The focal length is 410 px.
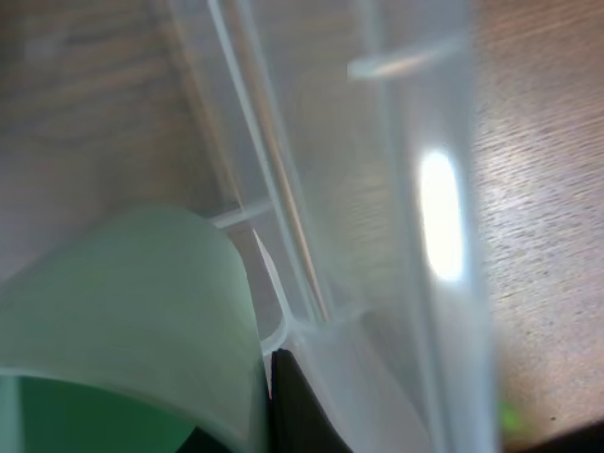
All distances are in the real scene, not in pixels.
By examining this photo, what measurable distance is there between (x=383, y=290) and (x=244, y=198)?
0.09m

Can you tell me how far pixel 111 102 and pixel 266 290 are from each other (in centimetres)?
10.6

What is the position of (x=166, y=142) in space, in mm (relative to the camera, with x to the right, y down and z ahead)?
(-54, -33, 158)

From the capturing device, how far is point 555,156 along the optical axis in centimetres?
20.4

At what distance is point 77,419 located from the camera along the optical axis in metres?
0.10

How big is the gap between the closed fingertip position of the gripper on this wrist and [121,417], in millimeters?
40

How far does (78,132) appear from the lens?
14.8 centimetres

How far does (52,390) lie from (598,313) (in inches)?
11.34

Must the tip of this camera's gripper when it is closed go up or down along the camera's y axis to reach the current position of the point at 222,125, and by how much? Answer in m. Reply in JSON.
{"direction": "up", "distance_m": 0.074}

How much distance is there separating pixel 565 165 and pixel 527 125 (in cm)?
3.3

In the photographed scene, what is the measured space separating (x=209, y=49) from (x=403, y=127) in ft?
0.28

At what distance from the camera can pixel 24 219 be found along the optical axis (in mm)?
156

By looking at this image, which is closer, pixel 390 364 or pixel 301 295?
pixel 301 295

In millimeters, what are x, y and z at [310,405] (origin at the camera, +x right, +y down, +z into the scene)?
(1, 30, 67)

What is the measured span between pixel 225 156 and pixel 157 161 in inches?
1.08

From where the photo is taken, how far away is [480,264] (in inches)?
8.69

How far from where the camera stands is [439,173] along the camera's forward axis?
19.3 cm

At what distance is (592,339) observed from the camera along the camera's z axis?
26.6 cm

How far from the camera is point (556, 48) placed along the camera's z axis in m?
0.18

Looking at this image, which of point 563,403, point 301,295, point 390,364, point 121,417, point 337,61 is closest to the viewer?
point 121,417

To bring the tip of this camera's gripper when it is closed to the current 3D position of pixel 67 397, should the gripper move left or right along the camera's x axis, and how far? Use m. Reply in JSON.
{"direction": "left", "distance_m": 0.052}

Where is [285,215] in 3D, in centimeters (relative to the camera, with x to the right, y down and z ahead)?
(-0.8, -0.5, 18.3)

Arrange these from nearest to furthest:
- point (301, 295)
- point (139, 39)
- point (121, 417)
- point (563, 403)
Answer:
point (121, 417) → point (139, 39) → point (301, 295) → point (563, 403)

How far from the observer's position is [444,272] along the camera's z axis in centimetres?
21.8

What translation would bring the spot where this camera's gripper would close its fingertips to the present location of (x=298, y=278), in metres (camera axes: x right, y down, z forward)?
(0.007, -0.009, 0.104)

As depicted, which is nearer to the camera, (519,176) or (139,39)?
(139,39)

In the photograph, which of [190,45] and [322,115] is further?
[322,115]
